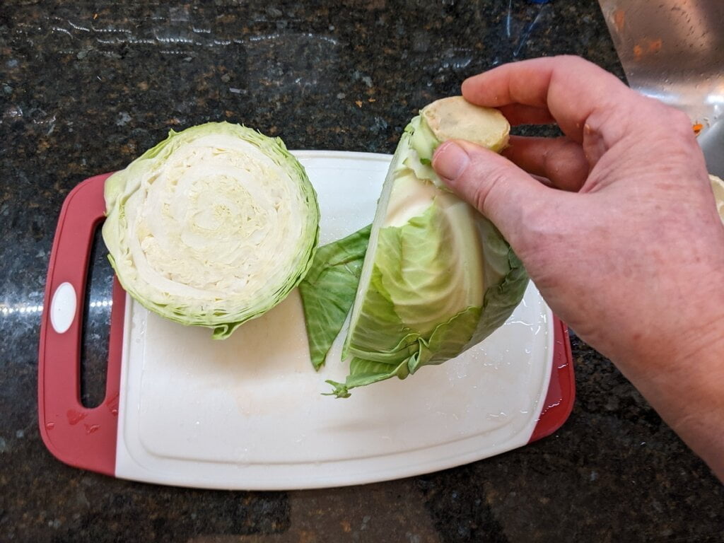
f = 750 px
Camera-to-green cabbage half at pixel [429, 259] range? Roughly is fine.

39 cm.

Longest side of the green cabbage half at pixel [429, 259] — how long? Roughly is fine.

15 cm.

